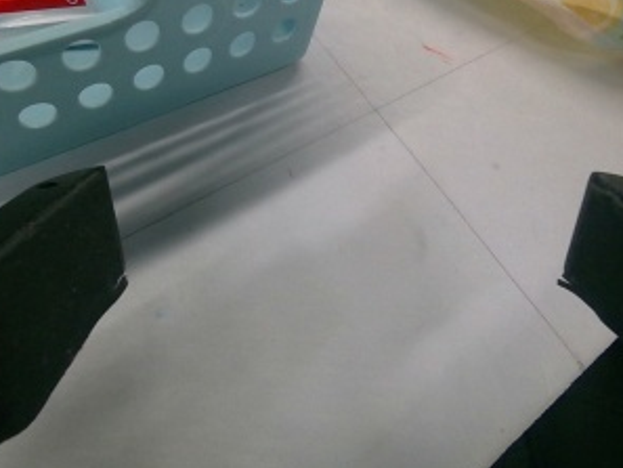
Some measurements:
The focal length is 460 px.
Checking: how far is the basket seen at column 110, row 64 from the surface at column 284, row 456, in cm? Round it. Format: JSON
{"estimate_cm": 11}
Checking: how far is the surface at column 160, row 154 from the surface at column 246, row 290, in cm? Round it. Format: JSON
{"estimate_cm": 5}
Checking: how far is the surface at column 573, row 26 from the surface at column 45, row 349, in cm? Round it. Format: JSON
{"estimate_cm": 23}
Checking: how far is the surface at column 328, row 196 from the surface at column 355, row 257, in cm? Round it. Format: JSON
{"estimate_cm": 2}
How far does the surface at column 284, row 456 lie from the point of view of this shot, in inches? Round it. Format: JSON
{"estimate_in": 5}
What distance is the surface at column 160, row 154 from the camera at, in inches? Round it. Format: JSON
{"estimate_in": 6}
